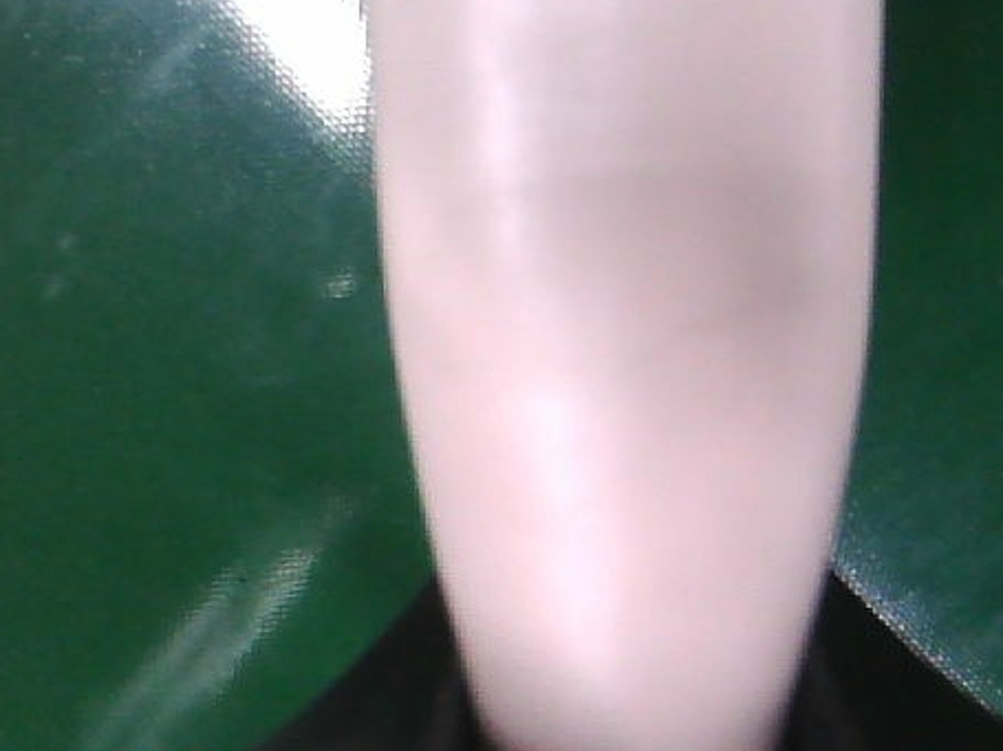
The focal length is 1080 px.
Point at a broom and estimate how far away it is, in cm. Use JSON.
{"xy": [618, 267], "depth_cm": 7.4}
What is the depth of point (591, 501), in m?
0.079
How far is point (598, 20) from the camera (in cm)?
7.1
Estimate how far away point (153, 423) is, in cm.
16.0
